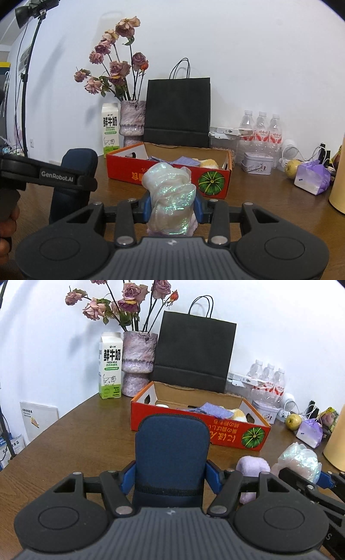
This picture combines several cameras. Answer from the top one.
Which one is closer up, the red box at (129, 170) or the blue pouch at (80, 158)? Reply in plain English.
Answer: That's the blue pouch.
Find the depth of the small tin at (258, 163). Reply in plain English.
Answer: 49.4 cm or so.
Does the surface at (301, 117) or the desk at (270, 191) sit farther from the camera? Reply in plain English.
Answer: That's the surface at (301, 117).
